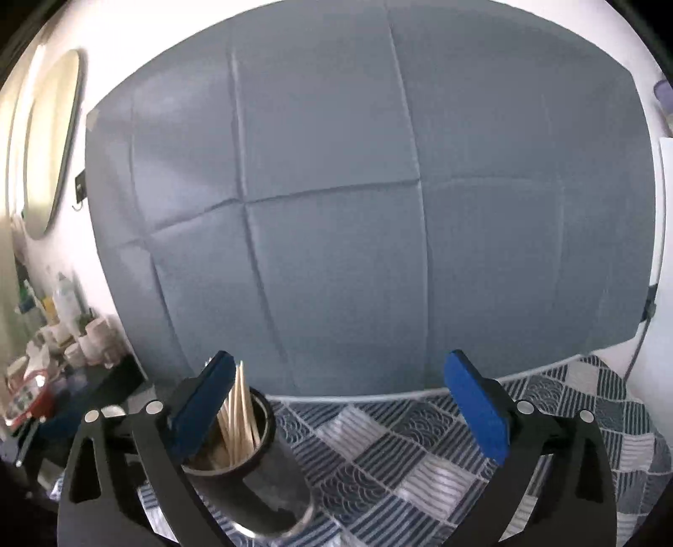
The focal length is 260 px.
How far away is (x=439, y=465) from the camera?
0.244 meters

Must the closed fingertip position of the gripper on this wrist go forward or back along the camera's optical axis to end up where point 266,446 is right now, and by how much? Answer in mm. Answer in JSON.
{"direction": "forward", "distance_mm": 25}

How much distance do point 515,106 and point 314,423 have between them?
52.6 centimetres

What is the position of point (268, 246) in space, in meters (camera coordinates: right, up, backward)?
(-0.082, 0.042, -0.308)

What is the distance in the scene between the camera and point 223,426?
0.200m

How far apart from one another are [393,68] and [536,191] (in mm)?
232

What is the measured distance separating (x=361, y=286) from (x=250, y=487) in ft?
0.808

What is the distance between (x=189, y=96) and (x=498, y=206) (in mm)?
436

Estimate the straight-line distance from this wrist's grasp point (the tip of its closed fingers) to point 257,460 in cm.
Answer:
10.6

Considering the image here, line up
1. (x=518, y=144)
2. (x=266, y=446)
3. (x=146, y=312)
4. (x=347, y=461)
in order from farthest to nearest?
(x=146, y=312) → (x=347, y=461) → (x=518, y=144) → (x=266, y=446)

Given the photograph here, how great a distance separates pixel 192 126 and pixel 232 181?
112mm

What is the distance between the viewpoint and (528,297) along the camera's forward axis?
291mm

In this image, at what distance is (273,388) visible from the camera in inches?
15.68

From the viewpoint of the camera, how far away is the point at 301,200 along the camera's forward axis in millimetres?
285

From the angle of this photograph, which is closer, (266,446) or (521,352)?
(266,446)

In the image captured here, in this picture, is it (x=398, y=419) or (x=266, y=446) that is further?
(x=398, y=419)

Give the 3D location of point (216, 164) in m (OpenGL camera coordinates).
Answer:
(-0.151, 0.147, -0.281)

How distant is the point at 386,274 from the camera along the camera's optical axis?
0.997 ft

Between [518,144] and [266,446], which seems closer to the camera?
[266,446]

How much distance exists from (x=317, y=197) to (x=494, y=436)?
0.273m

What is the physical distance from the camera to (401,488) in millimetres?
226

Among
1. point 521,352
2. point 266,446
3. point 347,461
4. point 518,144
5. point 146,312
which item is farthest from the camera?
point 146,312

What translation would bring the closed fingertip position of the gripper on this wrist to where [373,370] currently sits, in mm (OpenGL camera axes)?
(55, -94, -230)

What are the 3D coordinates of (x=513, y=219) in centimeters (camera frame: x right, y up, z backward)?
(22.1, 7.5, -25.9)

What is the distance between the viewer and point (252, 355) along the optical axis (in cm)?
37.5

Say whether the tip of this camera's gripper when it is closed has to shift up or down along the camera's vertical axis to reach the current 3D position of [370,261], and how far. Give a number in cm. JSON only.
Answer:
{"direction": "up", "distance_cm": 5.9}

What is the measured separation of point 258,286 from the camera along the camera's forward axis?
32.9 centimetres
